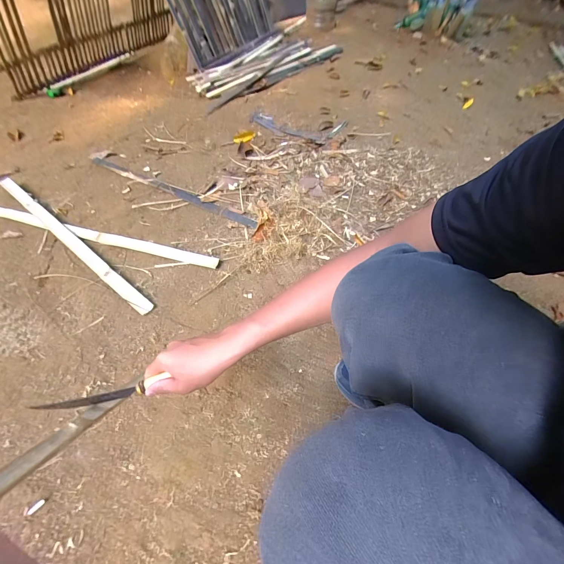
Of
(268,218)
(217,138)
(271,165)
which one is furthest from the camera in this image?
(217,138)

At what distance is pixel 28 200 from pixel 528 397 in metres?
1.41

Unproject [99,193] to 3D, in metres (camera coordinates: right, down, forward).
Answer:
(-0.694, -0.338, 1.120)

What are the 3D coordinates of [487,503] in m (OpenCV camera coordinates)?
(0.094, 0.102, 0.135)

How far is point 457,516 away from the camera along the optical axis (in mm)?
125

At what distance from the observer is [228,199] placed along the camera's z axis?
1.06 metres

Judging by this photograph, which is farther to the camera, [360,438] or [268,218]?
[268,218]

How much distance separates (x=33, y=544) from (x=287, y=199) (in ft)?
3.09

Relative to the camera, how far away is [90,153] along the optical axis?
4.322 ft

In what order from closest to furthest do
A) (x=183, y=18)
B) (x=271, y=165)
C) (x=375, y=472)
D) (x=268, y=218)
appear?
(x=375, y=472) < (x=268, y=218) < (x=271, y=165) < (x=183, y=18)

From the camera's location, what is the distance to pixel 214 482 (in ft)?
1.76

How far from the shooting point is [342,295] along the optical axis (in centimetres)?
27.9

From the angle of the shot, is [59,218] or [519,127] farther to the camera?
[519,127]

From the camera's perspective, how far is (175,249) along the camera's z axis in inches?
34.52

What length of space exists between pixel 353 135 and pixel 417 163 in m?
0.36

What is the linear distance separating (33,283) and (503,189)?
41.81 inches

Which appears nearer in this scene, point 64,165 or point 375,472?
point 375,472

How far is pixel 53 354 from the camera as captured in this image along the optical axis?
2.245 feet

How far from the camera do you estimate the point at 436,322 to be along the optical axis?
0.761 ft

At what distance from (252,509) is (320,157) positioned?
46.45 inches

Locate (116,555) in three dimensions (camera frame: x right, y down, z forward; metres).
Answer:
(-0.271, 0.449, 0.483)

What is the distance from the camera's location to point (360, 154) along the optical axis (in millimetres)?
1265

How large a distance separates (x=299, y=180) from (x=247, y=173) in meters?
0.22
